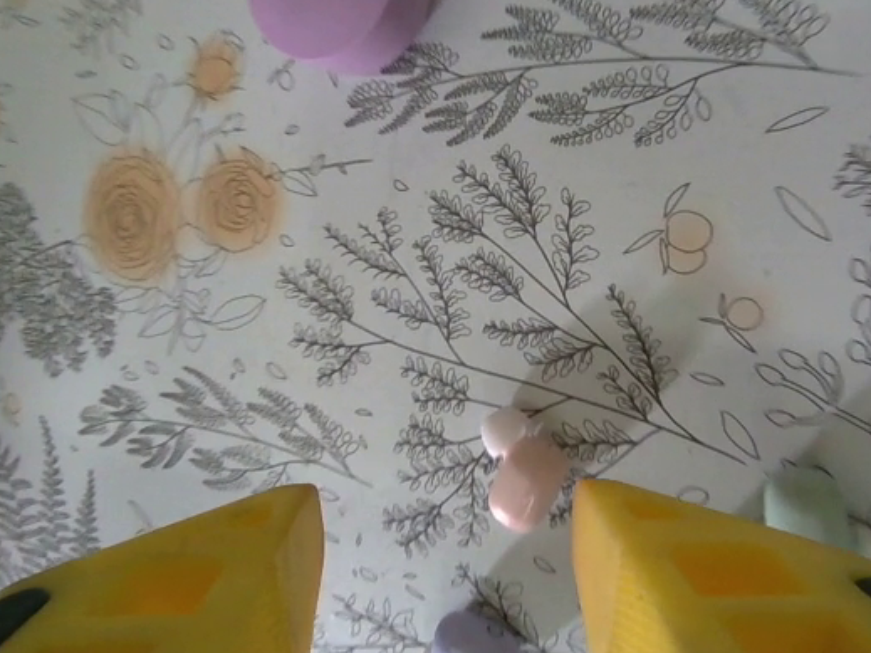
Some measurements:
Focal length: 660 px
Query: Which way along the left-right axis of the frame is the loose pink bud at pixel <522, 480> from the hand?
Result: right
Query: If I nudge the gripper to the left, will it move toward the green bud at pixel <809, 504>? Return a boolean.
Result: false
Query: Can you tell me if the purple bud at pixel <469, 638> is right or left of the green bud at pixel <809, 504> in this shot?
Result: left
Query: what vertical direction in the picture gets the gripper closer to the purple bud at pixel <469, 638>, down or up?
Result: down
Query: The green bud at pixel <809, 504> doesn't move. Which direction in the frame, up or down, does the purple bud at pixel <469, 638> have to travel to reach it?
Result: up
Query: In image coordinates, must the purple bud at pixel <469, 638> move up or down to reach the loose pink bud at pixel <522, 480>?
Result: up
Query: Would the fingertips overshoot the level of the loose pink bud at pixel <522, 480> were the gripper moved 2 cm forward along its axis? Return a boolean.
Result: false
